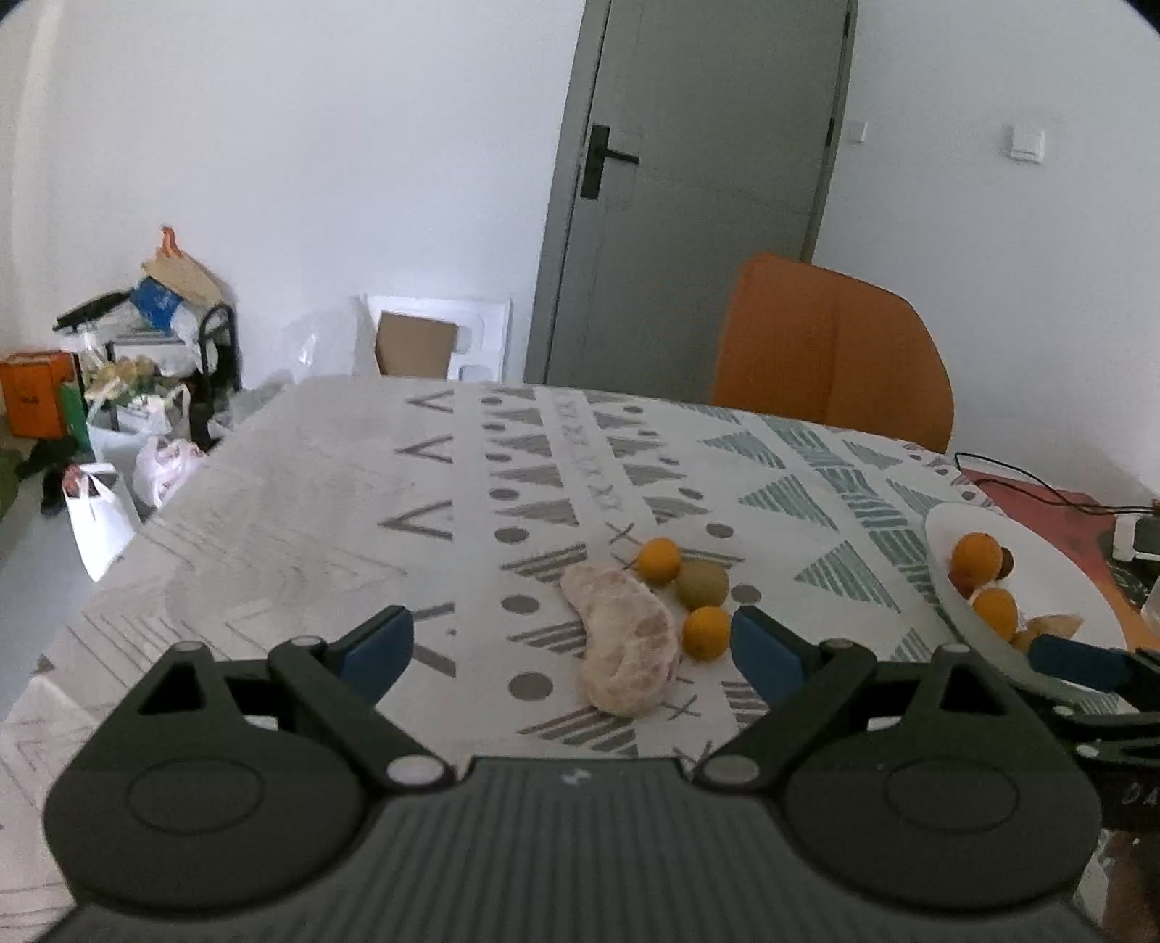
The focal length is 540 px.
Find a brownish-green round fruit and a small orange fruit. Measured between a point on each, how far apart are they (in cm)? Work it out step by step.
Brownish-green round fruit: pixel (702, 584), depth ≈ 26.4 cm
Small orange fruit: pixel (658, 561), depth ≈ 27.7 cm
Offset across the image ≈ 2.3 cm
Depth offset = 27.7 - 26.4 = 1.3 cm
Straight-line distance = √(offset across the image² + depth offset²) = √(2.3² + 1.3²) = 2.6 cm
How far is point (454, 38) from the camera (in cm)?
113.5
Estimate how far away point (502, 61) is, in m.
1.195
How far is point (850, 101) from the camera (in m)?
1.265
